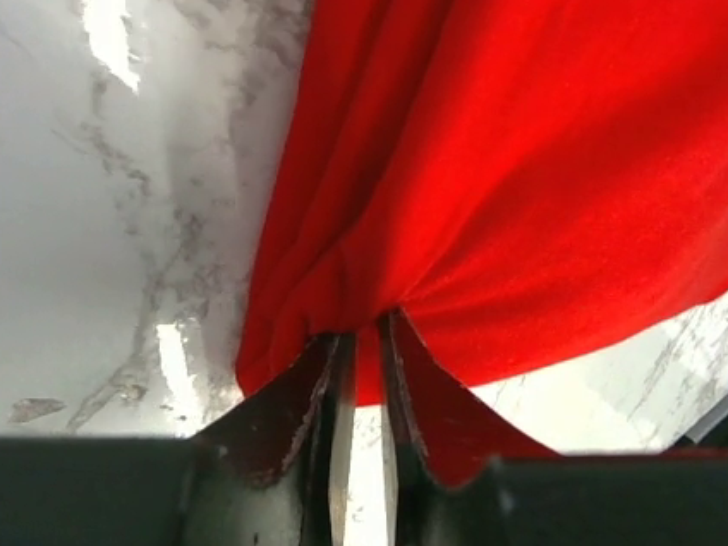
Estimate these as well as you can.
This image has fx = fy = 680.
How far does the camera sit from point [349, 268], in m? about 0.138 m
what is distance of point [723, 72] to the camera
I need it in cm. about 19.4 cm
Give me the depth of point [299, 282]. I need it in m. about 0.138 m
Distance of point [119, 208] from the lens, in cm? about 11.1 cm
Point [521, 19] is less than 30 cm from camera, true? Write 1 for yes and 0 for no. 1
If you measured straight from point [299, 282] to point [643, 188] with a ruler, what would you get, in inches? about 4.5 in
